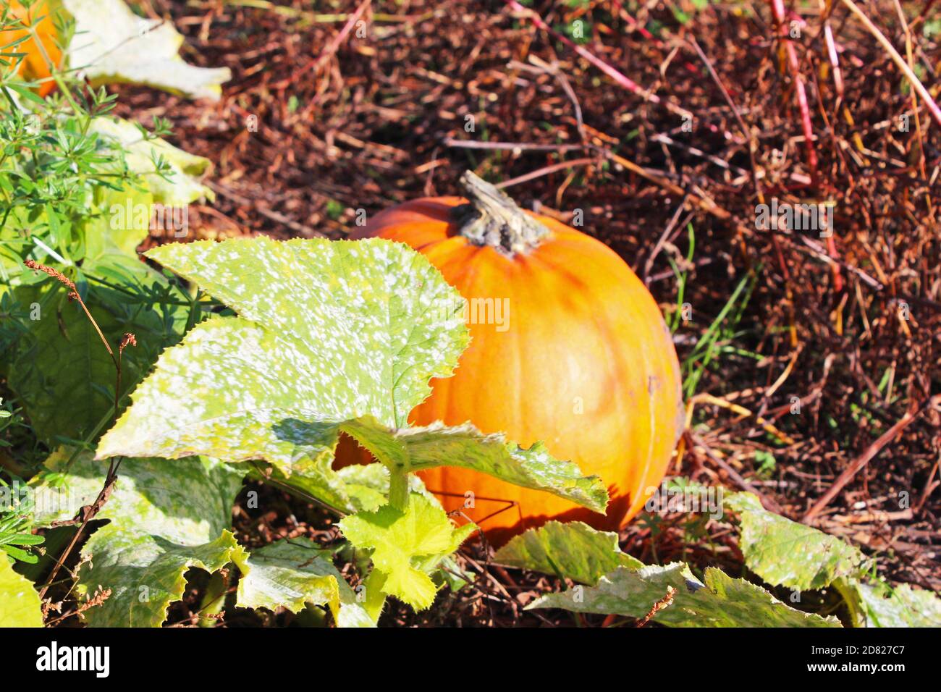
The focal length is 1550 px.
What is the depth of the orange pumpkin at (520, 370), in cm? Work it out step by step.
Endpoints: (471, 171), (565, 520)
Real size ≈ 24.1 cm
Size in the image = √((565 − 471)² + (520 − 171)²) = 361 px
Distance from the camera = focal length × real size / size in the image = 1550 × 24.1 / 361 = 103.5 cm
